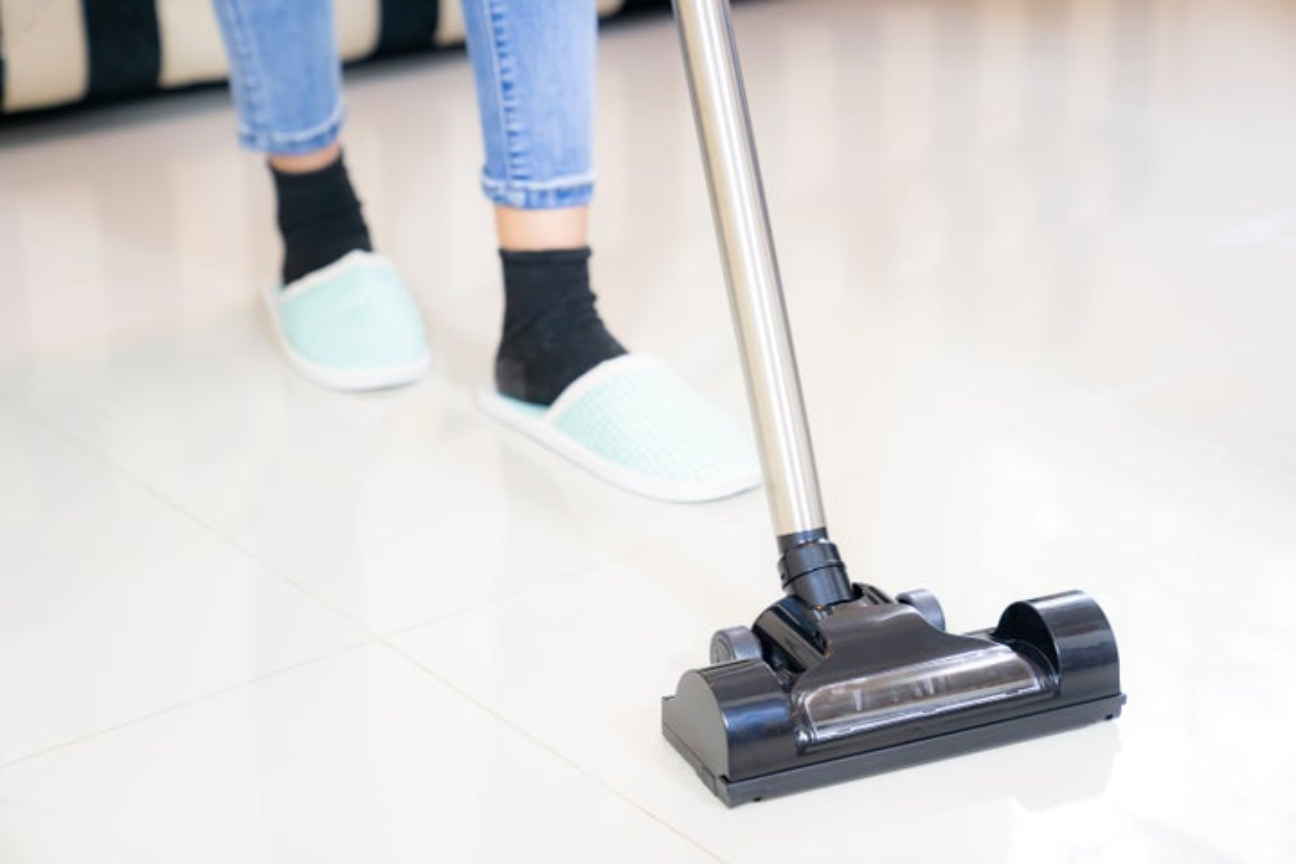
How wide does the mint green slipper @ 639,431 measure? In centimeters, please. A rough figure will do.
~10 cm
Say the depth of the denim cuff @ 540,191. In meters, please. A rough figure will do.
~2.03 m
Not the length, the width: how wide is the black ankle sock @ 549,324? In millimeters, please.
~93 mm
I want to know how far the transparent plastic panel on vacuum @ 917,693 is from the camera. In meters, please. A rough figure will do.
~1.61 m
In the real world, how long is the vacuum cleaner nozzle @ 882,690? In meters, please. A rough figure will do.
~0.27 m
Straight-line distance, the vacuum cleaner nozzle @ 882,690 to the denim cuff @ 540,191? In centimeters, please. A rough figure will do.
~58 cm
